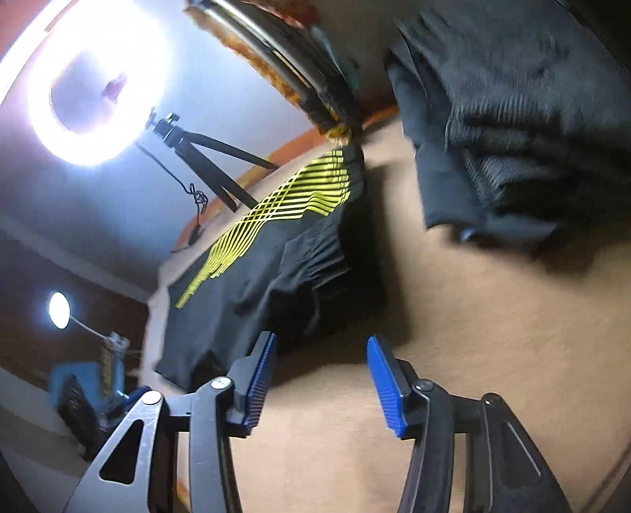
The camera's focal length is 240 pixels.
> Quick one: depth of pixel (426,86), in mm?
Pixel (426,86) sits about 133 mm away.
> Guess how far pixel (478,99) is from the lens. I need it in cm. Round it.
Maybe 8 cm.
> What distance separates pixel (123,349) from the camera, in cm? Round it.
Around 71 cm.
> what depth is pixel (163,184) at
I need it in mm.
516 mm or so.
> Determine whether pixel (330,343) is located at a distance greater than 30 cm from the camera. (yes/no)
no
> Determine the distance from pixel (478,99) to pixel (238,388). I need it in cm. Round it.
That's roughly 16 cm.
